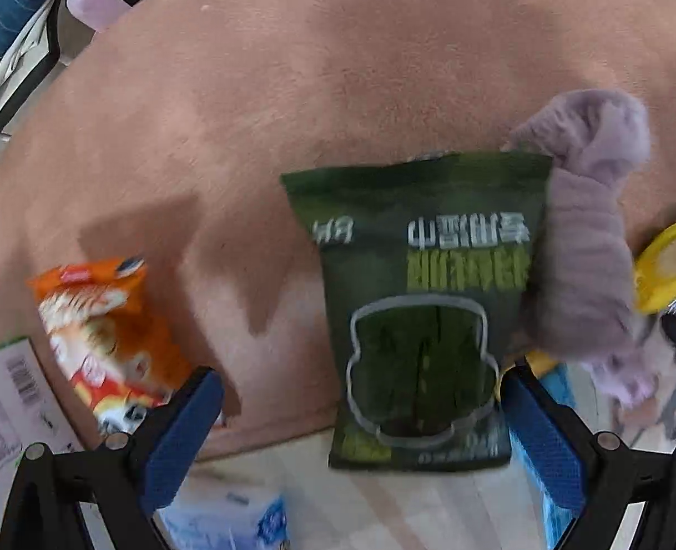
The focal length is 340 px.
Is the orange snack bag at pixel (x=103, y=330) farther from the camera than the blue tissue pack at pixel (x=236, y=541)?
No
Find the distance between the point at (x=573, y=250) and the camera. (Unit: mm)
Roughly 86 mm
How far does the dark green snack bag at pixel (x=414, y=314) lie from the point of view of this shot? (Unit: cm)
Roughly 9 cm
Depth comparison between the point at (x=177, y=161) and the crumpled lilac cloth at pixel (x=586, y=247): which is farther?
The point at (x=177, y=161)
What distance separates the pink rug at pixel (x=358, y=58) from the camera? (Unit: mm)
Roughly 112 mm
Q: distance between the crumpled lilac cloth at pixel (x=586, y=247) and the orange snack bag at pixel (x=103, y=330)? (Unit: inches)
Roughly 6 in
